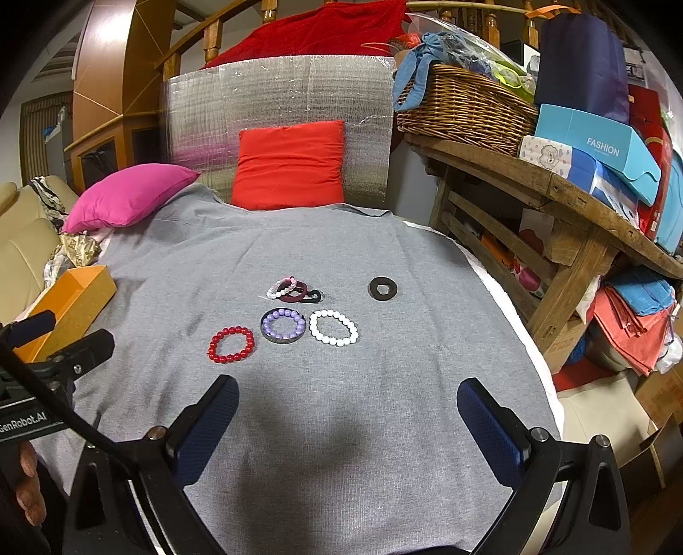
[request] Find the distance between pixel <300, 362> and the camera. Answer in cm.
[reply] 30.4 centimeters.
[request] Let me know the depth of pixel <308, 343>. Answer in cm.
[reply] 32.8 centimeters.
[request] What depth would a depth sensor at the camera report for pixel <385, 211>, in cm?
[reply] 75.2 centimeters.
